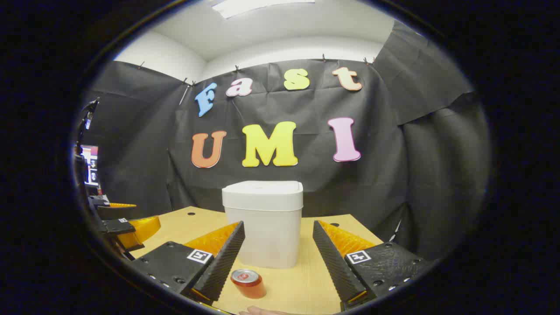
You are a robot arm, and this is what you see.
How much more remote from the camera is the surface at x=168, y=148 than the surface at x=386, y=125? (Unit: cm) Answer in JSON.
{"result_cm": 24.8}
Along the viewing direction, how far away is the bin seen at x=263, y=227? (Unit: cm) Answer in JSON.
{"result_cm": 29.8}
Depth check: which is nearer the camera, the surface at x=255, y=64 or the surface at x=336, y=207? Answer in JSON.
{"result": "surface at x=336, y=207"}
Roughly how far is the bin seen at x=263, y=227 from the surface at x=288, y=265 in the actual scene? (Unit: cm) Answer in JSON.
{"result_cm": 17.5}
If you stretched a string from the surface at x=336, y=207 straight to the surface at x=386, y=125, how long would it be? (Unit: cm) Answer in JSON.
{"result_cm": 67.0}
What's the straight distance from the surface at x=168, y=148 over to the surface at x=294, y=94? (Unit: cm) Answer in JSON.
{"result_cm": 115.6}
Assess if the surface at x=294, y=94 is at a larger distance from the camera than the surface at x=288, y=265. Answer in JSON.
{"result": true}
